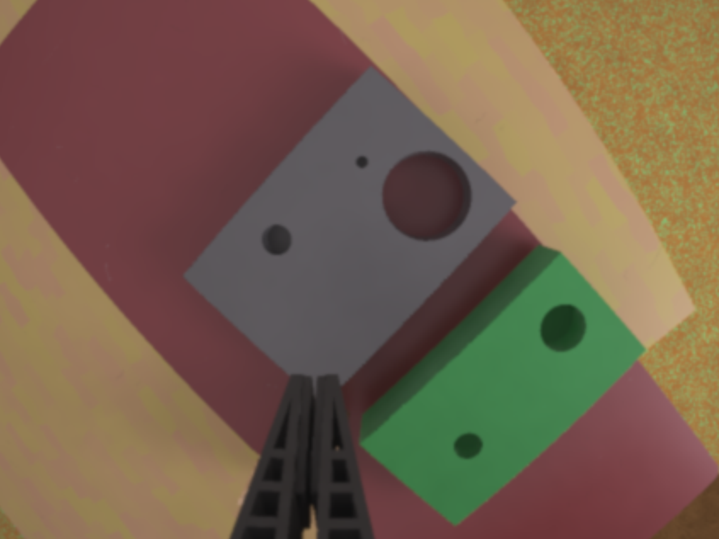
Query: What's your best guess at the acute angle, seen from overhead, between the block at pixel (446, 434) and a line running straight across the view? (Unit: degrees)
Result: 45 deg.
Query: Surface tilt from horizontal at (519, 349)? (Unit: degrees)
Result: 0 deg.
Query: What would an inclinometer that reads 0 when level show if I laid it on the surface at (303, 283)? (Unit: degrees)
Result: 0 deg.
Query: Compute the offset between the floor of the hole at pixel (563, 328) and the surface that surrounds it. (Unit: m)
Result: 0.026 m.
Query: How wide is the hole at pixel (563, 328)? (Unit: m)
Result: 0.030 m.
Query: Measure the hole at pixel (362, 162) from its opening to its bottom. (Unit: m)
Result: 0.013 m.
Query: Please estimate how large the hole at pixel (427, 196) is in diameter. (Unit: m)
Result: 0.053 m.
